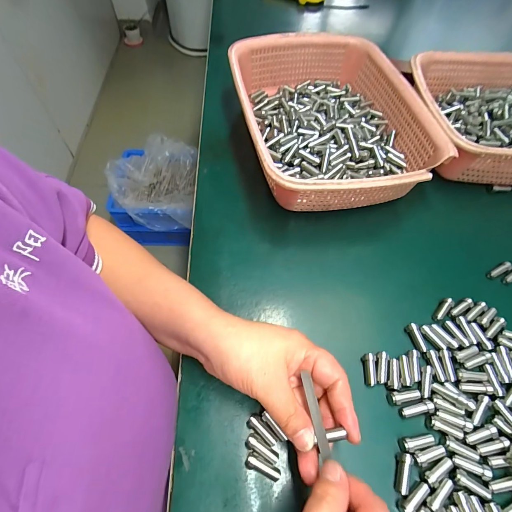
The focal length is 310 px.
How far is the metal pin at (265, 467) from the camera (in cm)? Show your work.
Edge pixels: (246, 458), (280, 475)
True span ≈ 2.9 cm
Apparent span = √((280 − 246)² + (475 − 458)²) = 38 px
Depth = focal length × true span / apparent span = 310 × 2.9 / 38 = 23.7 cm
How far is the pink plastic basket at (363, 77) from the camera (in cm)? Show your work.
Edge pixels: (253, 147), (455, 147)
True span ≈ 26.0 cm
Apparent span = 455 − 253 = 202 px
Depth = focal length × true span / apparent span = 310 × 26.0 / 202 = 39.9 cm
